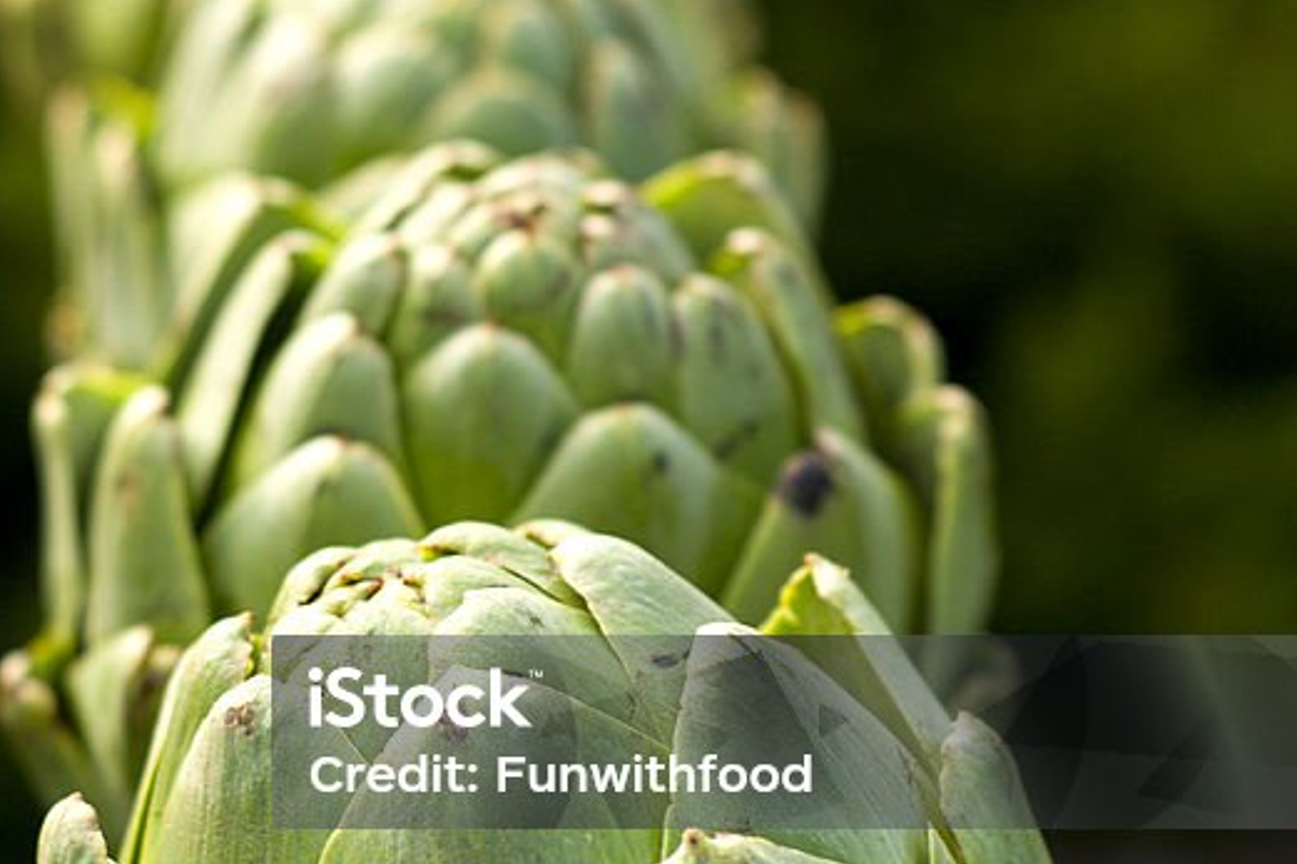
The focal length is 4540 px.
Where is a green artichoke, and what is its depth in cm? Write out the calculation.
Location: (484, 417)
Edges: (48, 486), (934, 347)
Span in the image = sqrt((934 - 48)**2 + (486 - 347)**2) = 897 px
True span ~ 10.5 cm
Distance = focal length * true span / span in the image = 4540 * 10.5 / 897 = 53.1 cm
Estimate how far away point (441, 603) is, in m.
0.443
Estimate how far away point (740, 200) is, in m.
0.562
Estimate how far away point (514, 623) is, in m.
0.437
